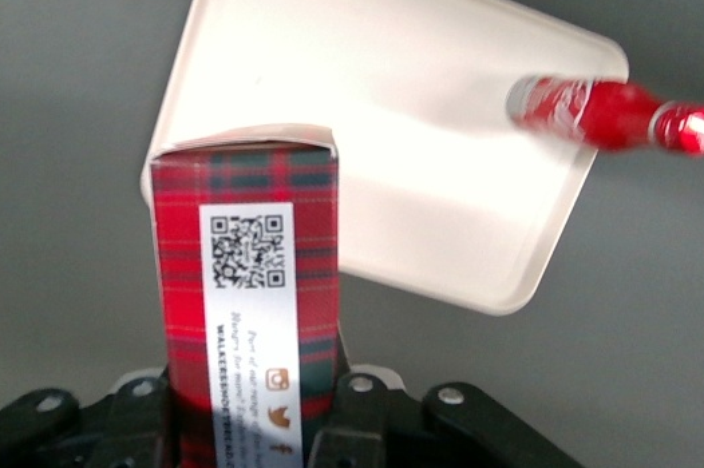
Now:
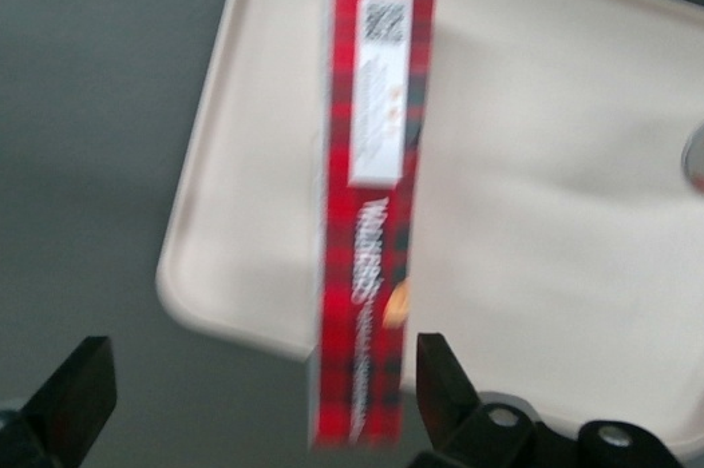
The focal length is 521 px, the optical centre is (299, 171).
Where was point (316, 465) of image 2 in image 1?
hidden
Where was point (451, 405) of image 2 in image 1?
on the gripper
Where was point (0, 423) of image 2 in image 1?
on the gripper
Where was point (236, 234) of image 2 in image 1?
hidden
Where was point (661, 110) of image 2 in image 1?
[491, 69]
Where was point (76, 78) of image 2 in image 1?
[85, 33]
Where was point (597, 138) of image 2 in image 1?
[450, 87]
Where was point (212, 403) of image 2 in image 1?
hidden
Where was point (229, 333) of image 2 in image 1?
hidden
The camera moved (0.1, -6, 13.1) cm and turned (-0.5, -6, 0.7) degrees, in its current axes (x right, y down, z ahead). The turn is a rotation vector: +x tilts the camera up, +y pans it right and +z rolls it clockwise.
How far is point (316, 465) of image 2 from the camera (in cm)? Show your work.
Same point in image 1: hidden, so can't triangulate
Depth by eye ≈ 36.4 cm
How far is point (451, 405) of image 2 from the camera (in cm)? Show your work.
Same point in image 1: it moves with the camera, so can't triangulate
Depth by eye ≈ 11.2 cm
